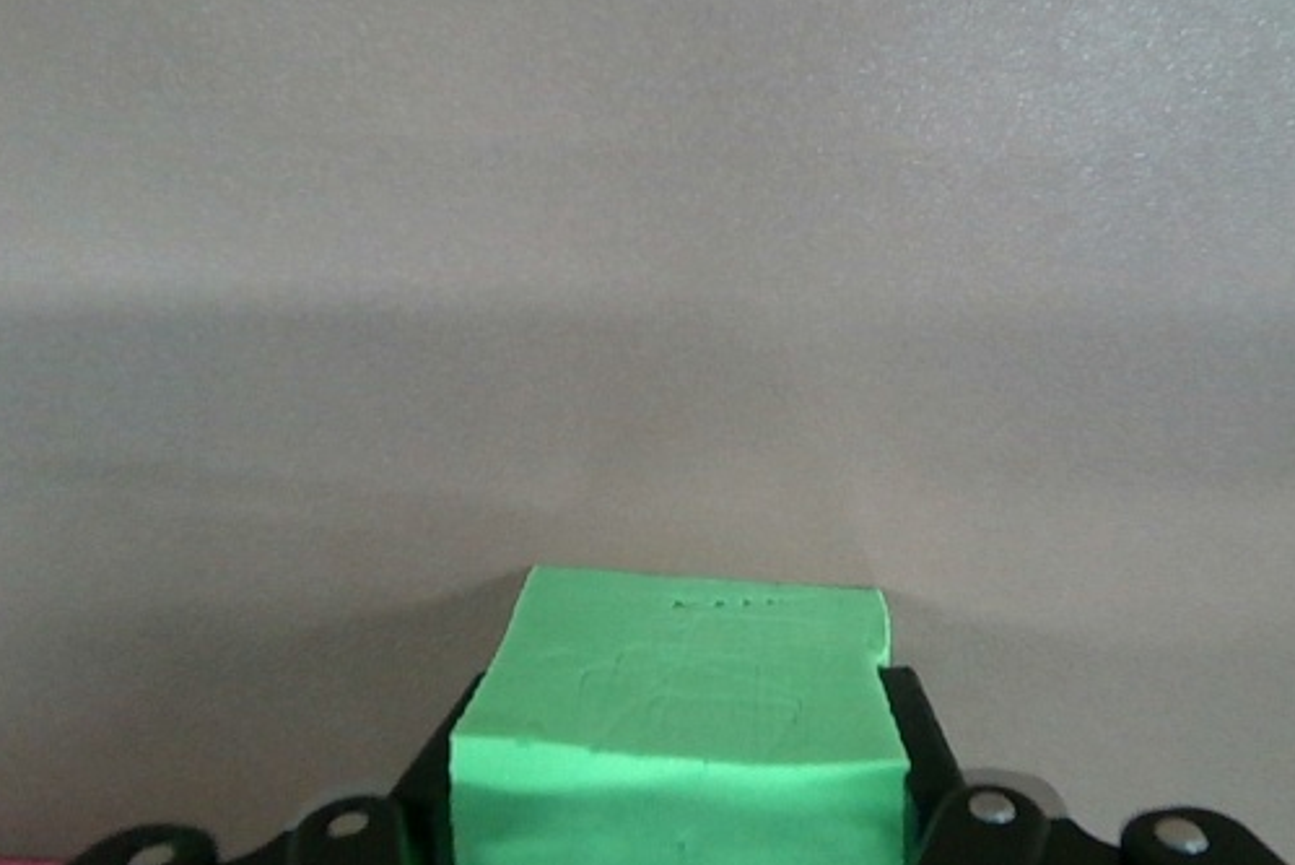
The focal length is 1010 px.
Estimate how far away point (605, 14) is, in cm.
16.4
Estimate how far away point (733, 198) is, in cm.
16.8
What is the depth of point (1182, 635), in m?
0.183
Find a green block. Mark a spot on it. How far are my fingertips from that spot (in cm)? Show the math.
Where the fingertips would meet: at (694, 713), depth ≈ 16.4 cm
Green block: at (678, 757), depth ≈ 11.9 cm
Forward = object depth − fingertip depth = 11.9 − 16.4 = -4.5 cm
Right of the fingertips ≈ 0.1 cm
Down from the fingertips ≈ -1.1 cm
Distance = √(forward² + right² + down²) = √((-4.5)² + 0.1² + (-1.1)²) = 4.6 cm
